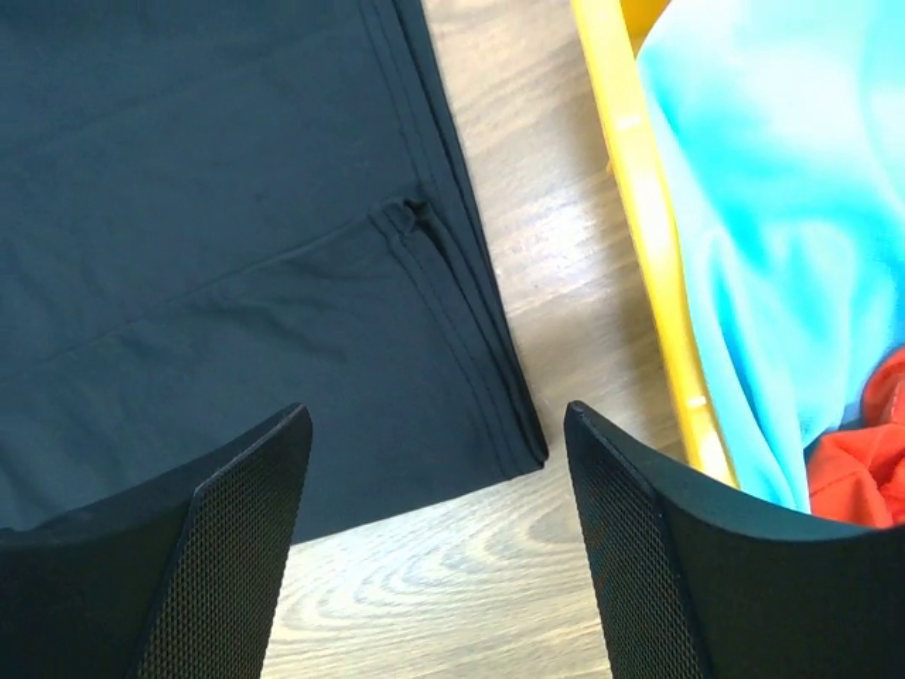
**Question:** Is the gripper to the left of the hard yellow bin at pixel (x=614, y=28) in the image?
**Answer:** yes

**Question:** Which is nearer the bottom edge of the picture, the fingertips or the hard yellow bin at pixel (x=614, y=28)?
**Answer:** the fingertips

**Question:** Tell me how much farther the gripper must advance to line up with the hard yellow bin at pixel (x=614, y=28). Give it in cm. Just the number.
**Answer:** 8.9

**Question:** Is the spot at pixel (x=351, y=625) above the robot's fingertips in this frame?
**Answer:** no

